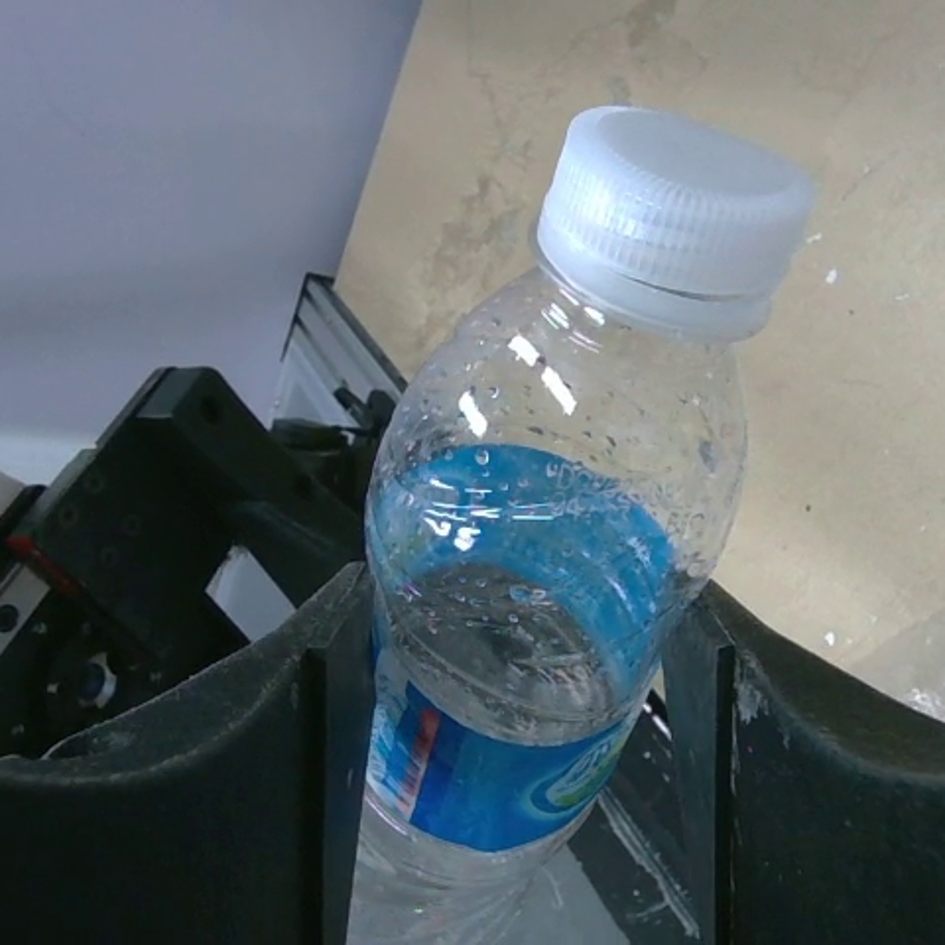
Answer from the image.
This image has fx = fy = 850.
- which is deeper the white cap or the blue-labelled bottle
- the blue-labelled bottle
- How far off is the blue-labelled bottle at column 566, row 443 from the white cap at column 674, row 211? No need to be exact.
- 4 cm
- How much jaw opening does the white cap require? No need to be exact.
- 3 cm
